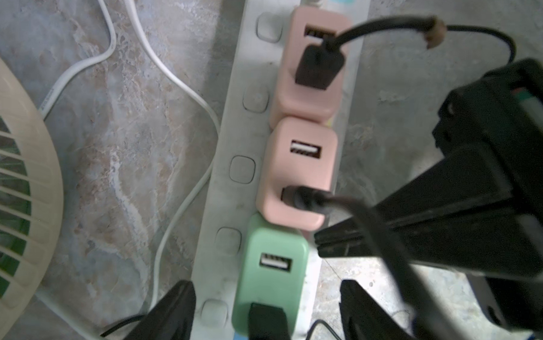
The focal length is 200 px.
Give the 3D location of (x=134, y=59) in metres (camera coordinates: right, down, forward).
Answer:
(-0.102, -0.077, 0.149)

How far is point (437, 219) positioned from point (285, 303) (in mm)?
66

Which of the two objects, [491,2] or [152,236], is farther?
[491,2]

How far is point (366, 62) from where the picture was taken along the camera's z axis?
161 mm

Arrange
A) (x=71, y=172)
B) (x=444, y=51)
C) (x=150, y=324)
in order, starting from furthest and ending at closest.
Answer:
(x=444, y=51), (x=71, y=172), (x=150, y=324)

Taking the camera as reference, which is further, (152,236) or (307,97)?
(152,236)

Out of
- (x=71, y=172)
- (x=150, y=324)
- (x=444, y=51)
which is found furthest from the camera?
(x=444, y=51)

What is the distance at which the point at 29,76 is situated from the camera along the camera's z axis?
144 millimetres

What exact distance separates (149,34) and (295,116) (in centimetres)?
14.1

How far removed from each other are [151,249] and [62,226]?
66mm

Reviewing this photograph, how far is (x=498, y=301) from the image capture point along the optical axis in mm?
93

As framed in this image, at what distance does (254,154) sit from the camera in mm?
124

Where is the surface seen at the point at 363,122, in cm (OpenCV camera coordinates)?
(7.1, -3.4, 16.0)

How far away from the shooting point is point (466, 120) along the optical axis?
3.28 inches

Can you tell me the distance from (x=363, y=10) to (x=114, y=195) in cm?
20.4

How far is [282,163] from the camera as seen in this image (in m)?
0.081

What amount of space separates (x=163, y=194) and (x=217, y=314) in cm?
8.6

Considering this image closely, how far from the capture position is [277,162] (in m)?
0.081

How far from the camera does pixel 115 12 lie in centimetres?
15.0

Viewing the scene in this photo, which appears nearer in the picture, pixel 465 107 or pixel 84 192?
pixel 465 107

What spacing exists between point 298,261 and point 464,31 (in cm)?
21.7

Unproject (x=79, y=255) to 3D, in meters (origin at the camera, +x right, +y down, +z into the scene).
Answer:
(-0.141, 0.058, 0.142)

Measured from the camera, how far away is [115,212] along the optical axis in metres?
0.145
